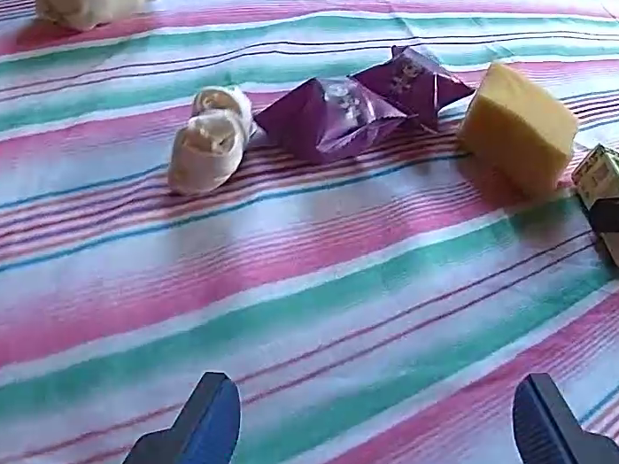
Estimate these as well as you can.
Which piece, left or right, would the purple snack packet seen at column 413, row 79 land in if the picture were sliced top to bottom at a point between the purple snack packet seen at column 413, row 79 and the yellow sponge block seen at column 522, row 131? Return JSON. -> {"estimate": "left"}
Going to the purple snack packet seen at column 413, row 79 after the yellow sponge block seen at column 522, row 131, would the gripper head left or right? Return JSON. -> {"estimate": "left"}
